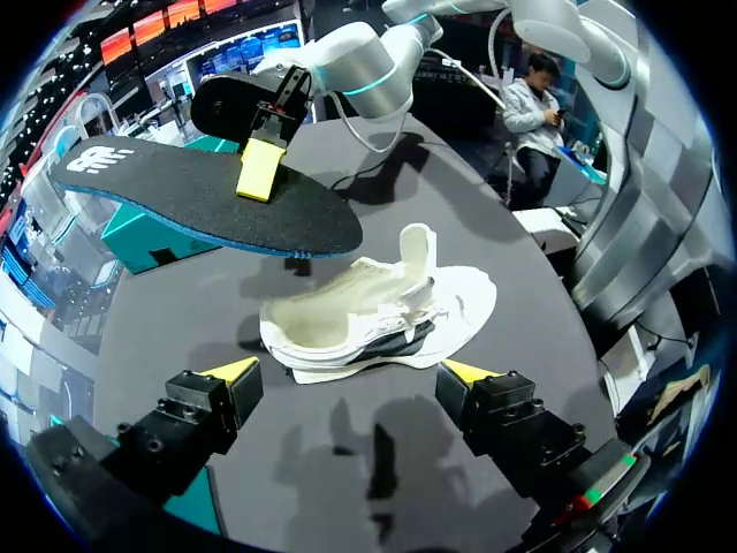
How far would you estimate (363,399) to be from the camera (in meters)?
0.265

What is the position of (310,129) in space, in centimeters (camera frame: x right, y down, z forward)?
(-18.0, -53.3, 77.2)

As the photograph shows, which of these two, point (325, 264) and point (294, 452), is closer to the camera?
point (294, 452)

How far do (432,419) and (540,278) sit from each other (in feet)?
0.996

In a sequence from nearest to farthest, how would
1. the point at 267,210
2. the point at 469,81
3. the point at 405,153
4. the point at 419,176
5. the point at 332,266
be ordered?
the point at 267,210 → the point at 332,266 → the point at 419,176 → the point at 405,153 → the point at 469,81

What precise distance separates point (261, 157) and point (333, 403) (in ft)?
0.874

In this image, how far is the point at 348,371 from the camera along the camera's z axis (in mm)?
277

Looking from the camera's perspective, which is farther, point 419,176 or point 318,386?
point 419,176

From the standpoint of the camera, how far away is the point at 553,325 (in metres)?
0.291

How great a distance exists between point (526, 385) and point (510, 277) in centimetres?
34.9

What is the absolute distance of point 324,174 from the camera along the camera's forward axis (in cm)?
55.4

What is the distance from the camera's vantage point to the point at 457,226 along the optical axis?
424mm

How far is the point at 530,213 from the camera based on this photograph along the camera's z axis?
0.753 meters

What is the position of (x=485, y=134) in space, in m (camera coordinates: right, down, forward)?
(1.446, -1.610, 2.185)

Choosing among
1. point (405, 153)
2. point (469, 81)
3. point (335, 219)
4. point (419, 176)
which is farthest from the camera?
point (469, 81)

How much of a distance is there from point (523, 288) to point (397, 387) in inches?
10.20

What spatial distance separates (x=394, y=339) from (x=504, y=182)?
1.771 metres

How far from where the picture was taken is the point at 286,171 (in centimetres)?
17.0

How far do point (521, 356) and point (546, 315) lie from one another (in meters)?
0.094

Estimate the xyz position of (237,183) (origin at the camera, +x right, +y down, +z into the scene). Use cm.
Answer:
(-7.6, -5.7, 13.1)

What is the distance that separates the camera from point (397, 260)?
0.386 meters

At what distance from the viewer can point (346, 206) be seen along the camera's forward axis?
0.621 feet

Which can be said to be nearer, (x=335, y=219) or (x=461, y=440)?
(x=335, y=219)
